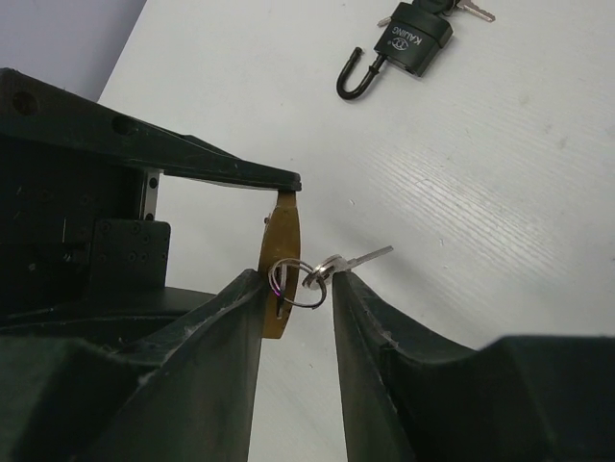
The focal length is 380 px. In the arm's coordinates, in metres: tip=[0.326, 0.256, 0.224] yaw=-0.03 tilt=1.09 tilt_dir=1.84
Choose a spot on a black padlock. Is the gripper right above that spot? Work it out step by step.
Black padlock: pixel (417, 34)
Where the gripper would land: (424, 279)
Error right in the image ≈ 0.009 m
Error up in the image ≈ 0.217 m
Image right, in the arm's axes = (cos(yaw), sin(yaw)) = (cos(-0.03), sin(-0.03)) = (1.000, -0.030)
Image up, in the arm's axes = (-sin(yaw), cos(yaw)) = (0.030, 1.000)
Move = error right · image right + error up · image up = 0.009 · (1.000, -0.030) + 0.217 · (0.030, 1.000) = (0.016, 0.217) m
New position = tip + move = (0.326, 0.256) + (0.016, 0.217) = (0.342, 0.473) m
Distance to move = √(0.016² + 0.217²) = 0.218 m
Lined up (within 0.02 m)? 0.218 ≥ 0.02, so no
